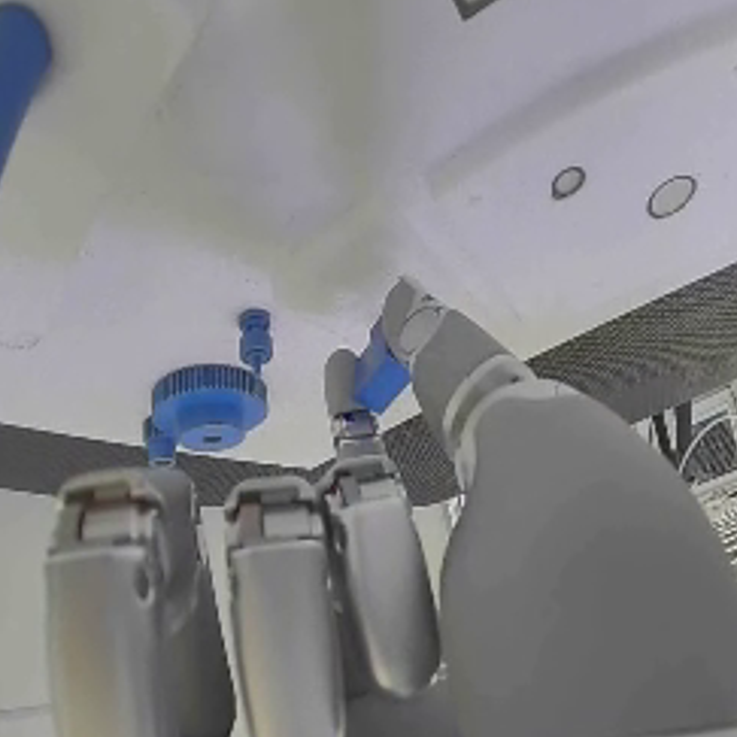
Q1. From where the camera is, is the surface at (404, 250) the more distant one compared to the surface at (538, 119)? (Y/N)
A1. Y

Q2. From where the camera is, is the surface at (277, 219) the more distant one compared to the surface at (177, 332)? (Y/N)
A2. N

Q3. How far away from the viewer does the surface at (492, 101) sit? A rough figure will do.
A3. roughly 0.11 meters

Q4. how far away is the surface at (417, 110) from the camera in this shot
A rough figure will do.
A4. roughly 0.11 meters

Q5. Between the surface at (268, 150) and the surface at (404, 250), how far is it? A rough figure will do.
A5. roughly 0.06 meters

